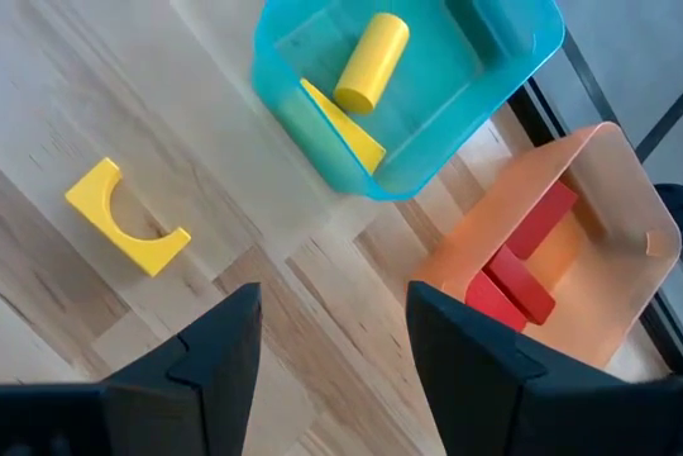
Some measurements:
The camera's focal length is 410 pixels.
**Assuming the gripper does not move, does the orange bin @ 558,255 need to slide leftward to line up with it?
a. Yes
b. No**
a

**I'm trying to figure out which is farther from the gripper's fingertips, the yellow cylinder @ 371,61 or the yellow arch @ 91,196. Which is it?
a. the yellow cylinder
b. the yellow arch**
a

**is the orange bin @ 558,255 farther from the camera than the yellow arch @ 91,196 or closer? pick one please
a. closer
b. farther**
b

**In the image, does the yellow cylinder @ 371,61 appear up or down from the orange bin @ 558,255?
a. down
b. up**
b

